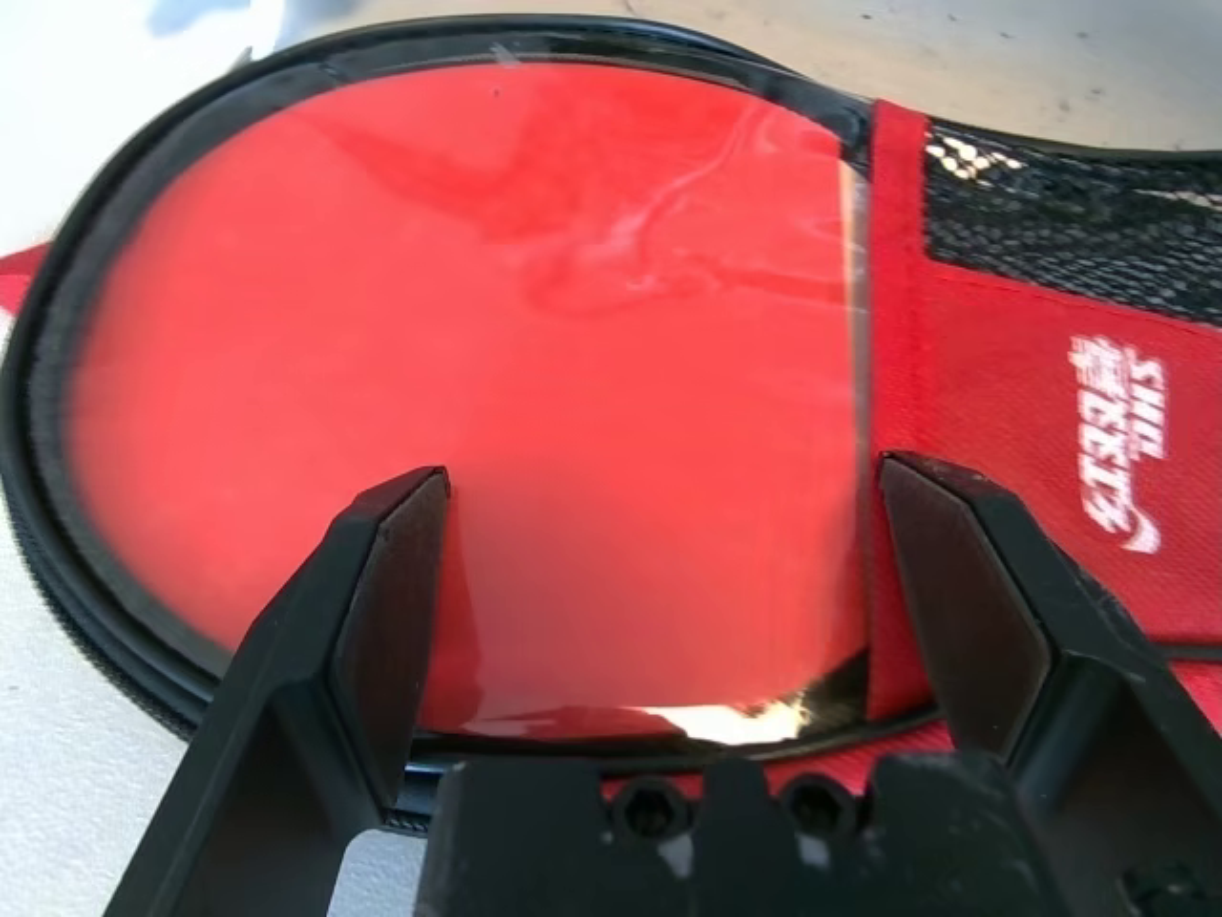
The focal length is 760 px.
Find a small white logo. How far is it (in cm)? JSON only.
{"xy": [1117, 438], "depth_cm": 12.8}
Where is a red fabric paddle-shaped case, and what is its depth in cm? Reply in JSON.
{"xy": [1072, 287], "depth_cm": 14.3}
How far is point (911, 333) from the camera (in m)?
0.137
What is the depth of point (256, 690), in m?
0.073
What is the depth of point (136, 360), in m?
0.141
